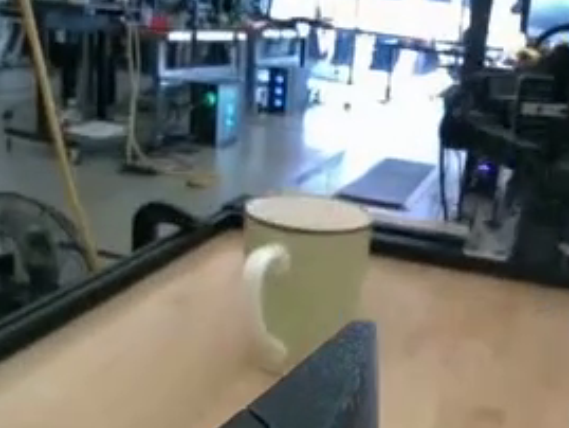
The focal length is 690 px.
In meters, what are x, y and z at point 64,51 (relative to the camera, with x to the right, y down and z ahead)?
(-1.435, -1.083, 4.912)

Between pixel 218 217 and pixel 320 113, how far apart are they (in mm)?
4693

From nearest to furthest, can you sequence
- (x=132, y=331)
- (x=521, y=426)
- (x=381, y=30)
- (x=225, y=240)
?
(x=521, y=426) → (x=132, y=331) → (x=225, y=240) → (x=381, y=30)

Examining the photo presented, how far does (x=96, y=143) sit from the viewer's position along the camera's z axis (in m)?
4.75

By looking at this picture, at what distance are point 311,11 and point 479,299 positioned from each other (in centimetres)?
490.2

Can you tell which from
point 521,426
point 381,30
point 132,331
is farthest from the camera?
point 381,30

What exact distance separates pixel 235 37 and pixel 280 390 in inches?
205.14

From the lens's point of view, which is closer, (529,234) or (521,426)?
(521,426)

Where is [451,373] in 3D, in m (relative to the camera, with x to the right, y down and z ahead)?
(0.131, 0.126, 0.523)

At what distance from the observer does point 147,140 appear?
16.063 ft

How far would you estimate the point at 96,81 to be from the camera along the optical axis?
490.2 cm

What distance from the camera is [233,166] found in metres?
4.37

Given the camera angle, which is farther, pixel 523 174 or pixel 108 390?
pixel 523 174

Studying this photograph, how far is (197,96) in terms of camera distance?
505.5 cm

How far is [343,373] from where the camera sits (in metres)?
0.08

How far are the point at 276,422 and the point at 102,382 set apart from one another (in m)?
0.45

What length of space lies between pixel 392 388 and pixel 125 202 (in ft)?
11.09

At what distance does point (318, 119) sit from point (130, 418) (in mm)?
5035

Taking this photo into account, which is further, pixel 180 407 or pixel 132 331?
pixel 132 331

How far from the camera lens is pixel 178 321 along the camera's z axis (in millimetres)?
592

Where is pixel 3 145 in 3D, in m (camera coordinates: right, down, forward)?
(-1.776, -0.443, 4.801)

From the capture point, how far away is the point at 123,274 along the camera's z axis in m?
0.65

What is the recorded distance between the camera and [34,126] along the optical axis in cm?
513.2
